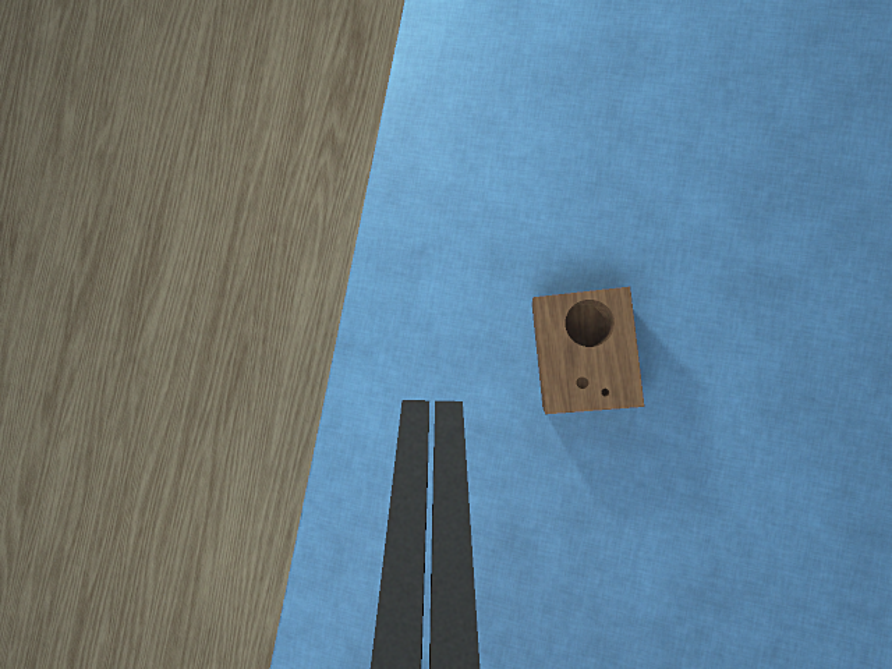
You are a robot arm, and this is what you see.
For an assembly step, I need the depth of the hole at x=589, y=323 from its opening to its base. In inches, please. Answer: 1.4 inches
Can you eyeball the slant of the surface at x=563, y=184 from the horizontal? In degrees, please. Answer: 0 deg
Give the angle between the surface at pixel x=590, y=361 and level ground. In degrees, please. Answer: 0 deg
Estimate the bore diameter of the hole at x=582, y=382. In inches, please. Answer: 0.3 inches
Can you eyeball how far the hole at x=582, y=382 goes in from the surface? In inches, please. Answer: 0.3 inches
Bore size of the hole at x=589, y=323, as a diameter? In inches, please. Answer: 1.4 inches
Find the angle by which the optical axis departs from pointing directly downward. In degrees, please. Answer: 9 deg
